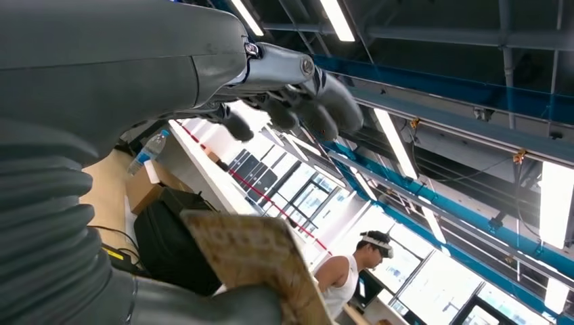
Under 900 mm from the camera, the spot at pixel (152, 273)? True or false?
true

